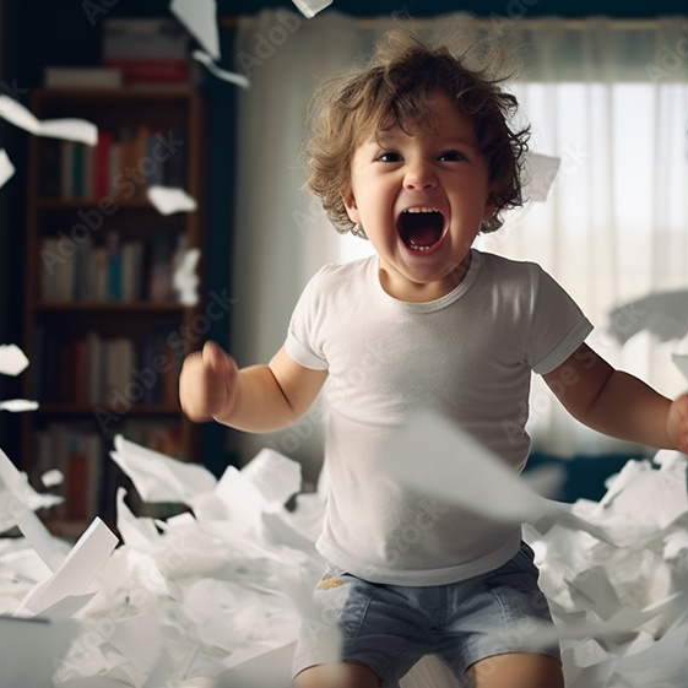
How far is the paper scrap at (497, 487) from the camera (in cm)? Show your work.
Edge pixels: (421, 413), (611, 543)
Actual span ~ 15.8 cm
Span in pixels = sqrt((611 - 421)**2 + (543 - 413)**2) = 230 px
Focal length ~ 910 px
Distance = focal length * actual span / span in pixels = 910 * 15.8 / 230 = 62.5 cm
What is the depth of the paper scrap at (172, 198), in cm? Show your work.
Edge pixels: (148, 200), (195, 200)
Actual span ~ 14.2 cm
Span in pixels = 195 - 148 = 47 px
Distance = focal length * actual span / span in pixels = 910 * 14.2 / 47 = 274.9 cm
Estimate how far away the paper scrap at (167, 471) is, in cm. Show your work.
Edge pixels: (110, 454), (212, 493)
Actual span ~ 13.6 cm
Span in pixels = sqrt((212 - 110)**2 + (493 - 454)**2) = 109 px
Distance = focal length * actual span / span in pixels = 910 * 13.6 / 109 = 113.5 cm
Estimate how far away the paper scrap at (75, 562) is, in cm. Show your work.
Edge pixels: (104, 523), (22, 615)
Actual span ~ 9.9 cm
Span in pixels = sqrt((104 - 22)**2 + (615 - 523)**2) = 123 px
Distance = focal length * actual span / span in pixels = 910 * 9.9 / 123 = 73.2 cm
